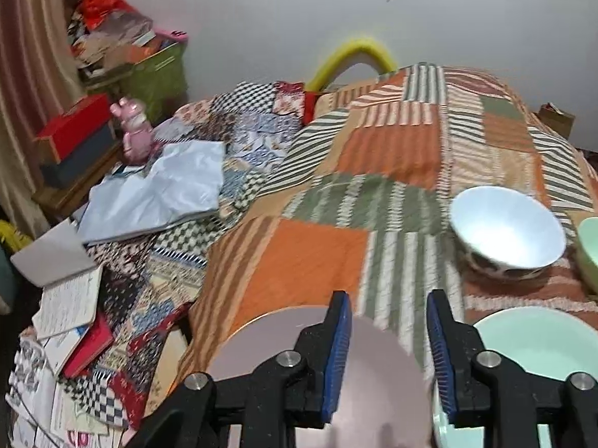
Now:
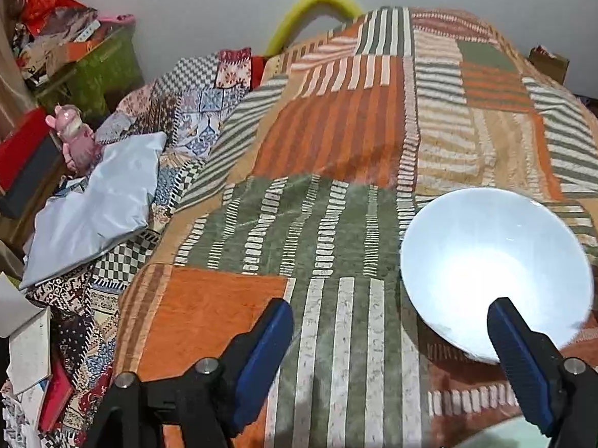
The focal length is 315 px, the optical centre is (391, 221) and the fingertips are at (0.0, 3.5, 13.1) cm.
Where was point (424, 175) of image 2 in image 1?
[456, 185]
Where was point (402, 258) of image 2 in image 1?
[446, 224]
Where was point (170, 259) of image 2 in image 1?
[278, 214]
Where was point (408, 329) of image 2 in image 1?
[451, 263]
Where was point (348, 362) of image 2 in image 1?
[413, 277]
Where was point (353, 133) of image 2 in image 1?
[405, 154]
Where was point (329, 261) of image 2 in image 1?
[398, 223]
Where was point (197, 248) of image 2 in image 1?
[300, 209]
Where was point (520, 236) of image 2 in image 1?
[520, 218]
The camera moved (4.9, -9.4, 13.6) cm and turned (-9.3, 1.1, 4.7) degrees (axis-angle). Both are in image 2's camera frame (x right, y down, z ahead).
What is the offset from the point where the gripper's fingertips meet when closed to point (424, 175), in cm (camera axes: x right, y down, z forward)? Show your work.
Same point in image 1: (456, 185)
Lens distortion: small
With the camera's turn undone = (456, 185) rotated by (9.3, -1.1, -4.7) degrees = (446, 127)
Disparity in y = 127 - 175 = -48 px
Pixels from centre = 127 - 221 = -94 px
Depth = (focal length * move down - pixels from centre * move ahead) / disparity = (315 * (-9.4) - (-94) * 13.6) / (-48) = (-2961 - (-1278.4)) / (-48) = -1682.6 / (-48) = 35.1 cm
Right of the camera = (x - centre x) * depth / focal length = (424 - 391) * 35.1 / 315 = 3.7 cm
Down from the camera = (y - centre y) * depth / focal length = (175 - 221) * 35.1 / 315 = -5.1 cm
Offset = (right, down, depth) - fingertips = (3.7, -5.1, 35.1) - (0.0, 3.5, 13.1) = (3.7, -8.6, 22.0) cm
Between the fingers? no
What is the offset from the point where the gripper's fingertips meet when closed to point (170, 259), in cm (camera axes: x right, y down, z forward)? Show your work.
Same point in image 1: (278, 214)
Lens distortion: too large to triangulate
Depth by eye ≈ 23.8 cm
Right of the camera ≈ -20.4 cm
Down from the camera ≈ 3.6 cm
Offset = (right, down, depth) - fingertips = (-20.4, 3.6, 23.8) - (0.0, 3.5, 13.1) = (-20.4, 0.1, 10.7) cm
Between the fingers? no
